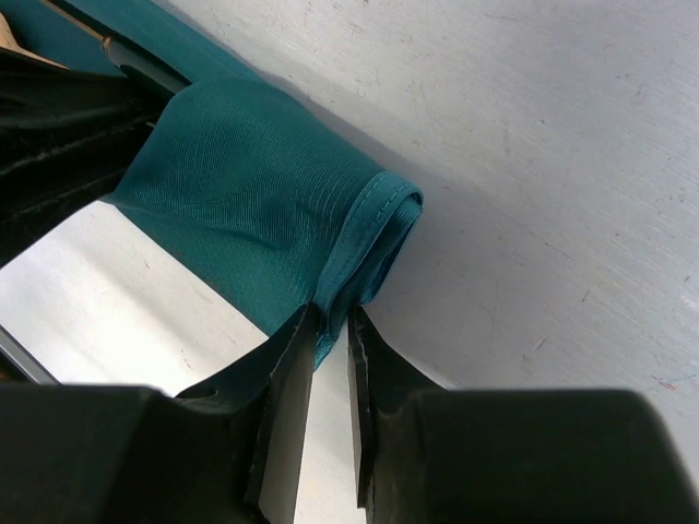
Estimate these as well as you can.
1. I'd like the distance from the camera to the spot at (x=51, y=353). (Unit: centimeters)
About 33.0 centimeters
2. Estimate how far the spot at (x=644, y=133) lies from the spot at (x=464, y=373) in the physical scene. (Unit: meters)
About 0.083 meters
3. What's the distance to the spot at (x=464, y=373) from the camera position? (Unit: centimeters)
About 13.7 centimeters
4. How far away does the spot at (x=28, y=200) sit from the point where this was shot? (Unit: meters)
About 0.110 meters
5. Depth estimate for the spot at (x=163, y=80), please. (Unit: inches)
About 5.2 inches
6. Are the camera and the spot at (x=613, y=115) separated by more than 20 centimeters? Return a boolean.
False
